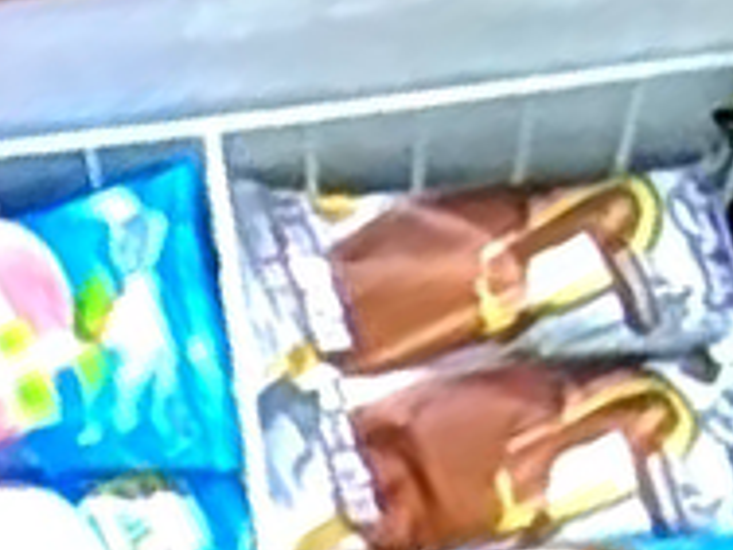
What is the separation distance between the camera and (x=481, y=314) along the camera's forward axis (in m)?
0.789

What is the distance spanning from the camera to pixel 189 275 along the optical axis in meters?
0.758

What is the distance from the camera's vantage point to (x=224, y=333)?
2.499 feet

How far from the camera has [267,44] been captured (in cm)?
72.0

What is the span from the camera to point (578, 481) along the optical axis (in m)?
0.789

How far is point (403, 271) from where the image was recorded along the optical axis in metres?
0.789

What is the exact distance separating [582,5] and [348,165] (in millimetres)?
109

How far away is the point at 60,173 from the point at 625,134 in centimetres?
18.8

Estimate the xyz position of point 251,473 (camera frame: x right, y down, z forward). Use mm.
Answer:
(-37, 63, 776)

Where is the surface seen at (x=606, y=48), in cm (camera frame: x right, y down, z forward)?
(7.3, -6.9, 75.3)

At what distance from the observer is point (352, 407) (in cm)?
78.5

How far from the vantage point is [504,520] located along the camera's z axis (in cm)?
78.7

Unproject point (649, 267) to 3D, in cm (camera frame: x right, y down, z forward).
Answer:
(9.1, -0.3, 80.3)

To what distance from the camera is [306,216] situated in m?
0.802

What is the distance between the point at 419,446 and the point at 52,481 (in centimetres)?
11.9

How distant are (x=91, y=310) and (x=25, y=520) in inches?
2.81
